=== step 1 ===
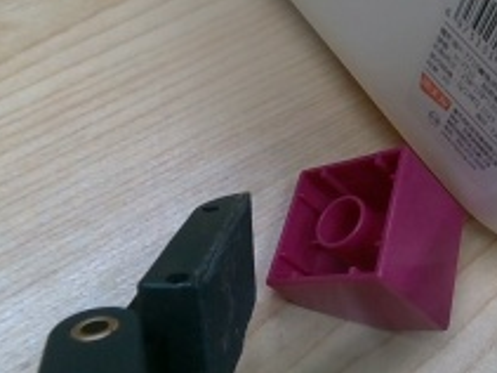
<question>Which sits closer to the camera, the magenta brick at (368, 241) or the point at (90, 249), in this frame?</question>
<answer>The magenta brick at (368, 241)</answer>
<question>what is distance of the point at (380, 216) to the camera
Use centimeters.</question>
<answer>~11.1 cm</answer>
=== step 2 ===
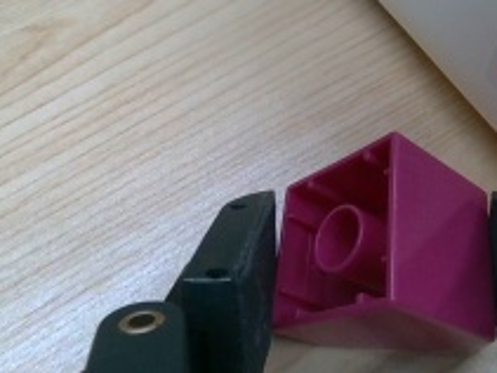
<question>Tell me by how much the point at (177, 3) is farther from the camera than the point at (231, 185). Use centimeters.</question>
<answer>~2.9 cm</answer>
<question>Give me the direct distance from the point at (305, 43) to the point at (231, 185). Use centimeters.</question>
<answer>~4.7 cm</answer>
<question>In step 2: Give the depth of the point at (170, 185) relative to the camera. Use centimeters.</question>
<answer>~12.5 cm</answer>
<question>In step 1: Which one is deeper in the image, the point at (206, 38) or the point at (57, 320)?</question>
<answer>The point at (206, 38)</answer>
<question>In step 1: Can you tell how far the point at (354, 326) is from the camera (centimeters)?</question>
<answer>~12.0 cm</answer>
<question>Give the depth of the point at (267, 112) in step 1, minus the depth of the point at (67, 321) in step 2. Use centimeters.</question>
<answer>3.5 cm</answer>
